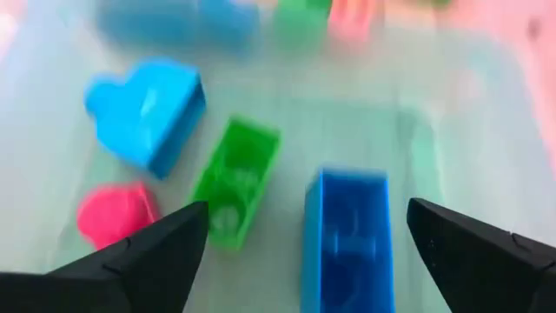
Using top-left origin pixel coordinates, which of the pink-red brick at pixel (114, 213) or the light blue brick at pixel (148, 109) has the minimum vertical coordinate?

the light blue brick

Reading the picture like a line of English text, which of the green brick at pixel (234, 182) or the light blue brick at pixel (148, 109) would you reach last?

the green brick

Reading the objects left to right like words in a sentence, does the green brick at pixel (234, 182) come after or before the light blue brick at pixel (148, 109)?

after

If the image were cropped to keep only x < width / 2, would the pink-red brick at pixel (114, 213) be cut out?

no

Sweeping upward from the bottom border of the picture, would the light blue brick at pixel (148, 109) be reached before the pink-red brick at pixel (114, 213)?

no

